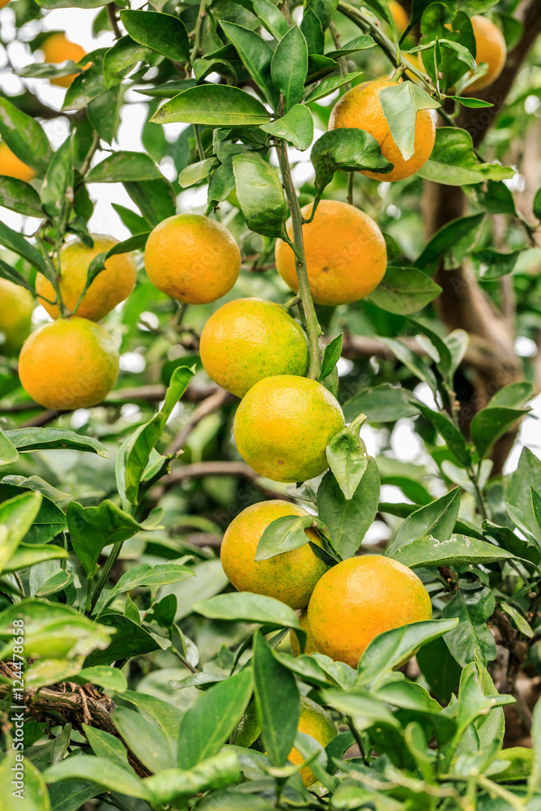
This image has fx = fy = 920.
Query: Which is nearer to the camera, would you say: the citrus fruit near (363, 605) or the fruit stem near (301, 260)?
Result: citrus fruit
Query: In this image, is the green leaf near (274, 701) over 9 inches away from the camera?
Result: Yes
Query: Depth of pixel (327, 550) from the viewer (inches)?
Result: 22.7
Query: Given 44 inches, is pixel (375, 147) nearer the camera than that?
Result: Yes
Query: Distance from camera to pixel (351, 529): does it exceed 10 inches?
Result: Yes
